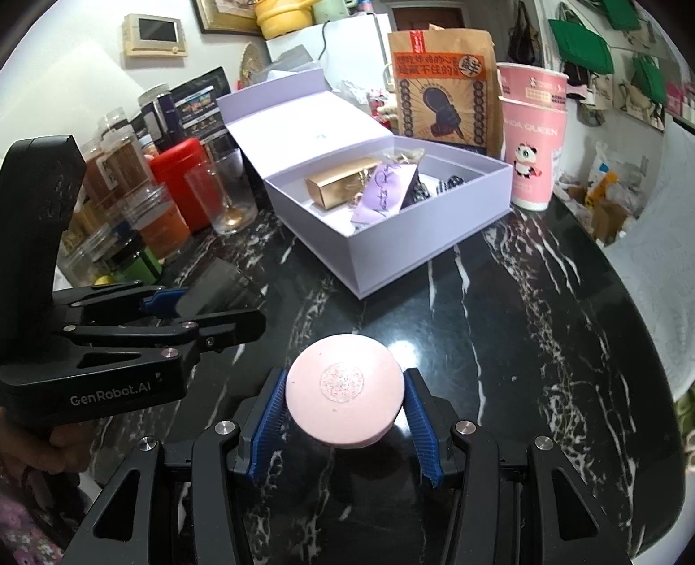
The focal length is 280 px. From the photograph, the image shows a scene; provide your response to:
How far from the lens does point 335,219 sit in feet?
1.073

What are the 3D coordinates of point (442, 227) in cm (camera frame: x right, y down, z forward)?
(8.4, -5.0, 23.2)

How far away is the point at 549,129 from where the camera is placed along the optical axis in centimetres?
20.0

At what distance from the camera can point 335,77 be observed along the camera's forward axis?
89.7cm

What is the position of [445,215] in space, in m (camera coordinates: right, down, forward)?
(0.086, -0.060, 0.228)

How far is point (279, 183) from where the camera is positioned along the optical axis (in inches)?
13.93

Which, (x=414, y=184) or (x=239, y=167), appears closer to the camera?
(x=414, y=184)

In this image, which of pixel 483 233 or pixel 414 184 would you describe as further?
pixel 414 184

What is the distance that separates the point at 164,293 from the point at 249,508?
0.141 m

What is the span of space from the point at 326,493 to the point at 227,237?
349 millimetres

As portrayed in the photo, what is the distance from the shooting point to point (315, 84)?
1.513 feet

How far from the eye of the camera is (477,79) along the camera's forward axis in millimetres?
267

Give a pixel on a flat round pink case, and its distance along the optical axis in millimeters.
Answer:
(345, 390), 103 millimeters

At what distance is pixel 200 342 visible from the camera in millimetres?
111

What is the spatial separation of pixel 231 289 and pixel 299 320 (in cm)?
9.0

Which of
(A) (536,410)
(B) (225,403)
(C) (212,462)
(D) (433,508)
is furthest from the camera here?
(B) (225,403)

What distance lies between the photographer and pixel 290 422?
157 mm

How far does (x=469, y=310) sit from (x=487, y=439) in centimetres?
14.1
